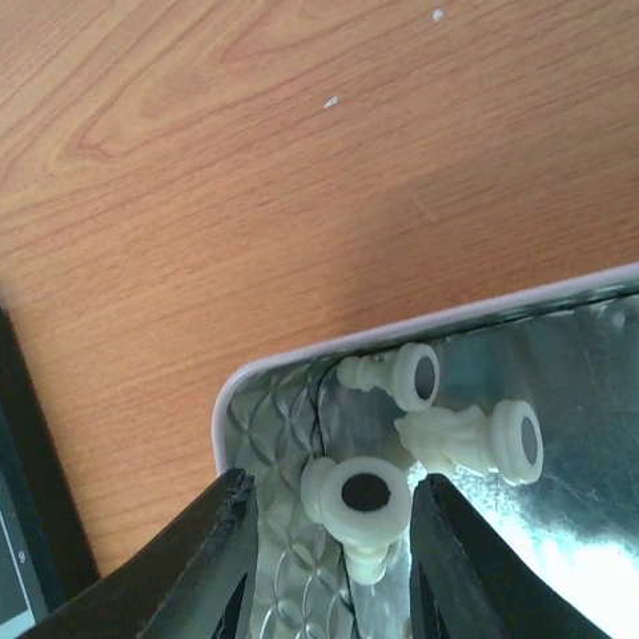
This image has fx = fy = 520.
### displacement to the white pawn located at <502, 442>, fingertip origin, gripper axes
3.4 cm to the right, 0.0 cm up, 1.4 cm forward

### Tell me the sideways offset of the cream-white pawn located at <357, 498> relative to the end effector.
0.4 cm to the right

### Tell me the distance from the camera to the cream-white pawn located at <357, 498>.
11.2 cm

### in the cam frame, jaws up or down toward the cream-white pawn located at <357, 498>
down

